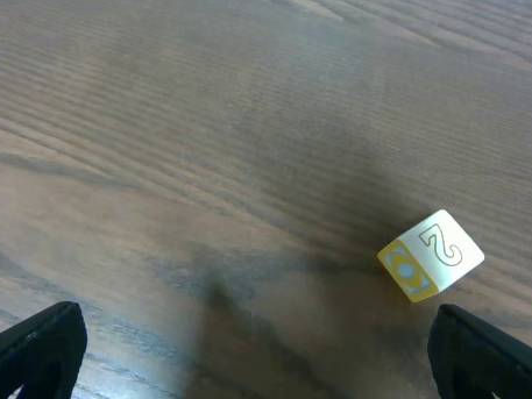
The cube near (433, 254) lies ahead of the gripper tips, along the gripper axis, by 7 cm.
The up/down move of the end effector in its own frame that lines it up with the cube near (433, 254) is 3 cm down.
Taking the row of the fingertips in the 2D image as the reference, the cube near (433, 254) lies above it.
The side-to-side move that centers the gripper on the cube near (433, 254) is 8 cm right.
